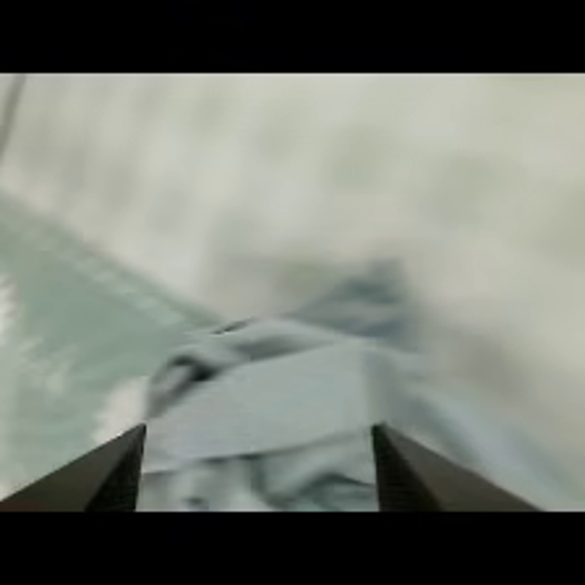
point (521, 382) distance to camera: 33.6 cm
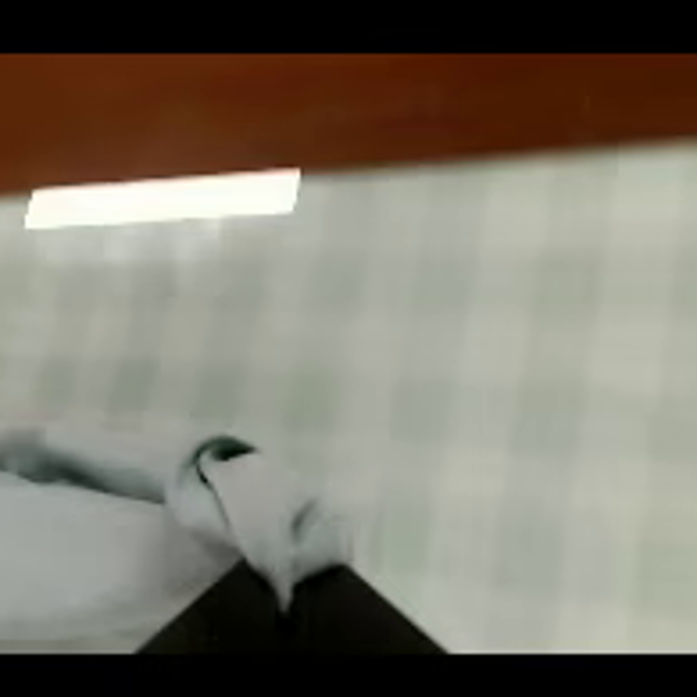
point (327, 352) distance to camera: 55.2 cm
